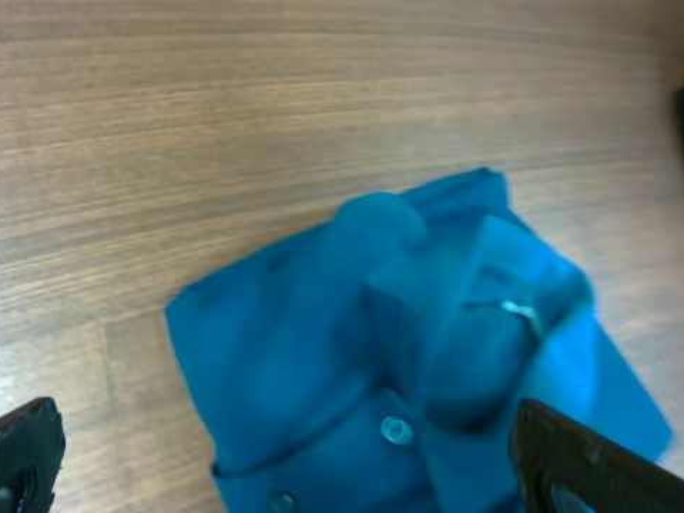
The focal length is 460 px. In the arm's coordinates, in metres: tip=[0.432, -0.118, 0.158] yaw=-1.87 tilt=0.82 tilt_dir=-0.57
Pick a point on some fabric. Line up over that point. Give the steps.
Fabric: at (408, 315)
Where the gripper would land: (211, 416)
Offset right in the picture: about 0.090 m
Offset up in the picture: about 0.047 m
Picture right, in the arm's axes = (cos(yaw), sin(yaw)) = (cos(-1.87), sin(-1.87)) = (-0.295, -0.956)
Picture up, in the arm's axes = (-sin(yaw), cos(yaw)) = (0.956, -0.295)
Move = offset right * picture right + offset up * picture up = 0.090 * (-0.295, -0.956) + 0.047 * (0.956, -0.295) = (0.018, -0.100) m
New position = tip + move = (0.432, -0.118) + (0.018, -0.100) = (0.450, -0.218) m
Length of the move = sqrt(0.018^2 + (-0.100)^2) = 0.102 m
Lined up to begin with (within 0.02 m)? 0.102 >= 0.02, so no
